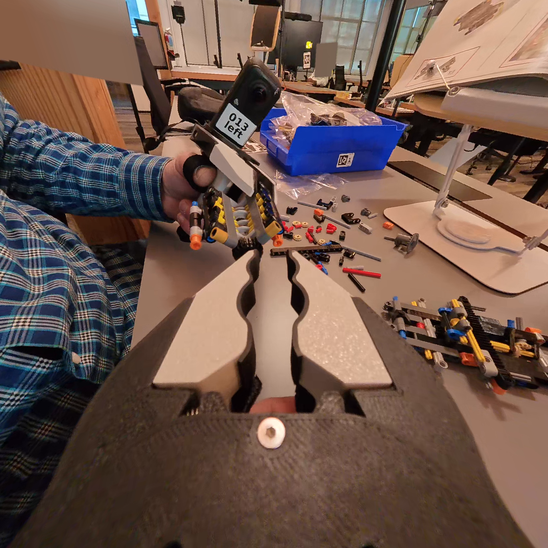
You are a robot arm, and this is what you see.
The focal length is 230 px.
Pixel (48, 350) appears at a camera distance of 148 millimeters.
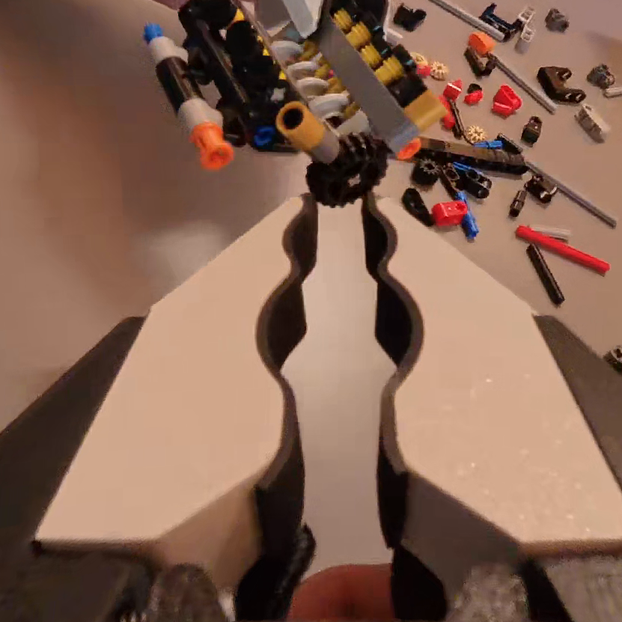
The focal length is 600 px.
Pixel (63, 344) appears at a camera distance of 199 millimeters.
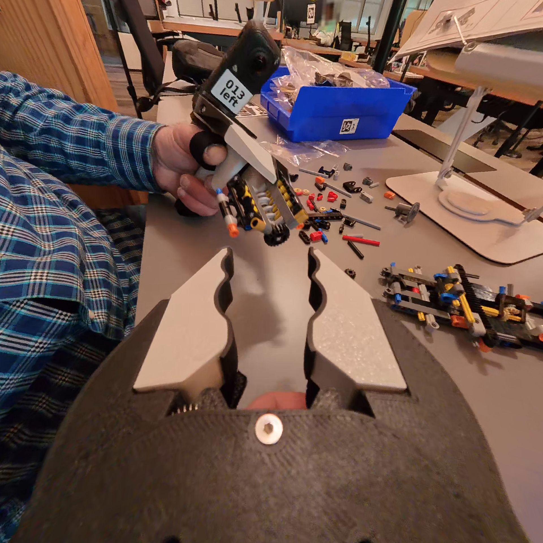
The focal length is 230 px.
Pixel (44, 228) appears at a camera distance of 179 millimeters.
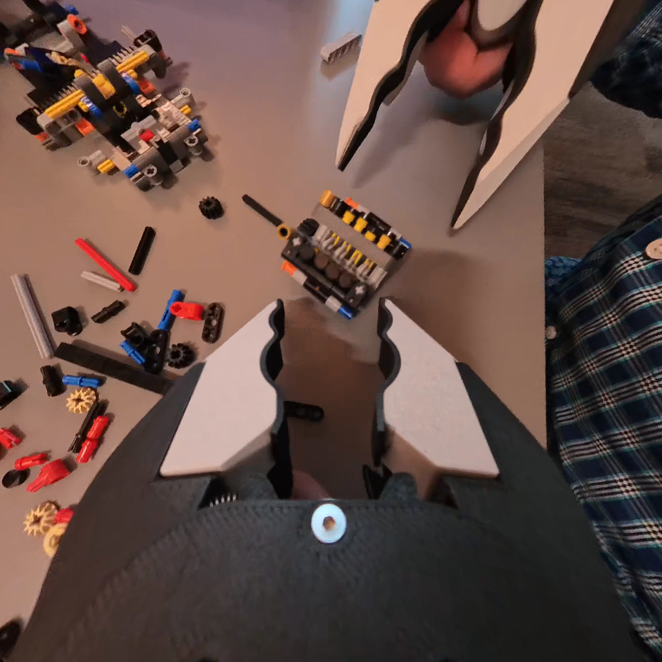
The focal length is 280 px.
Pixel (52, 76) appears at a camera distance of 188 millimeters.
